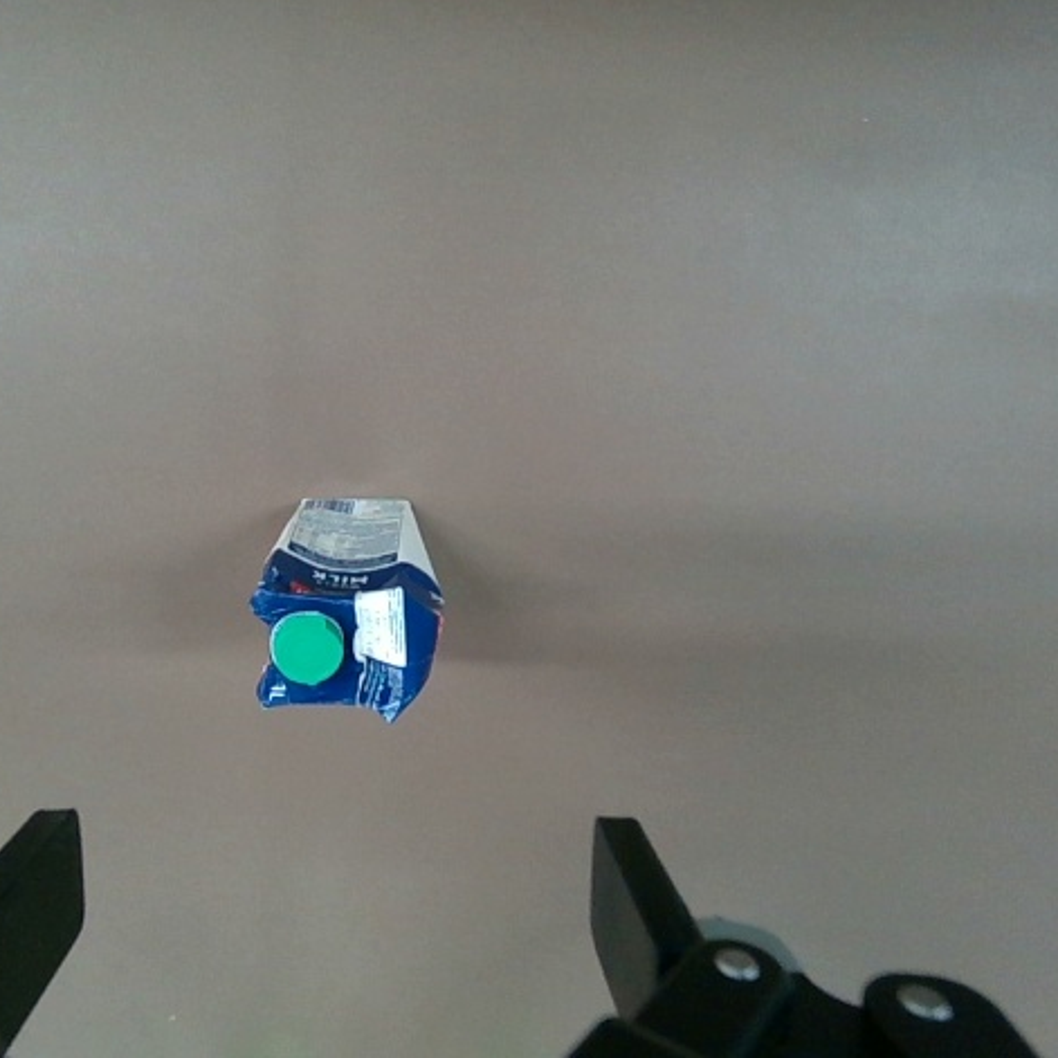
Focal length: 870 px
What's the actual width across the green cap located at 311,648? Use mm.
33 mm

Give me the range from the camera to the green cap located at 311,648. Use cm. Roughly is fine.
39 cm

